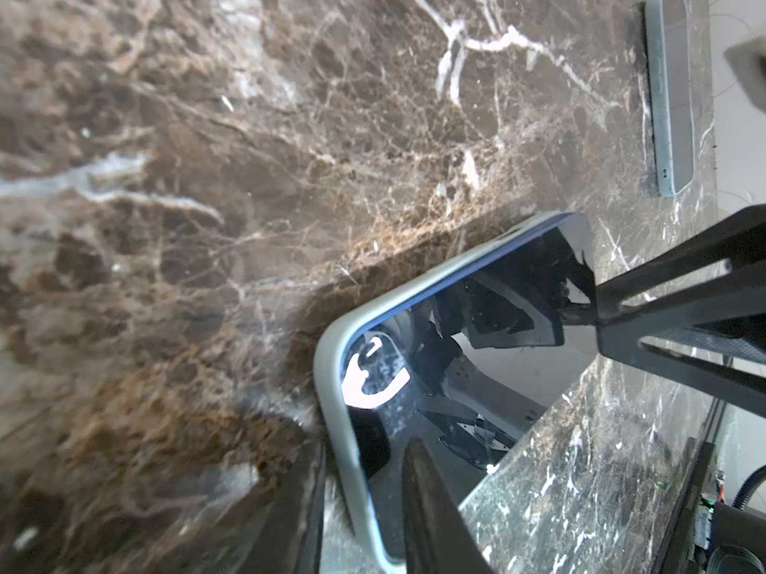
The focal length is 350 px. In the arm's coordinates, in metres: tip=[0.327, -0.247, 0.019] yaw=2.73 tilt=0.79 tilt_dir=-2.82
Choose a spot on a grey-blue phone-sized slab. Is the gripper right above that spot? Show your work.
Grey-blue phone-sized slab: at (667, 9)
Spot straight below the gripper: (359, 463)
Error right in the image ≈ 0.293 m
Error up in the image ≈ 0.239 m
Image right, in the arm's axes = (cos(yaw), sin(yaw)) = (cos(2.73), sin(2.73)) = (-0.916, 0.400)
Image up, in the arm's axes = (-sin(yaw), cos(yaw)) = (-0.400, -0.916)
Move = error right × image right + error up × image up = 0.293 × (-0.916, 0.400) + 0.239 × (-0.400, -0.916) = (-0.364, -0.102) m
Target = tip + move = (0.327, -0.247) + (-0.364, -0.102) = (-0.037, -0.349) m
Distance to move = √((-0.364)² + (-0.102)²) = 0.378 m
Lined up (within 0.02 m)? 0.378 ≥ 0.02, so no
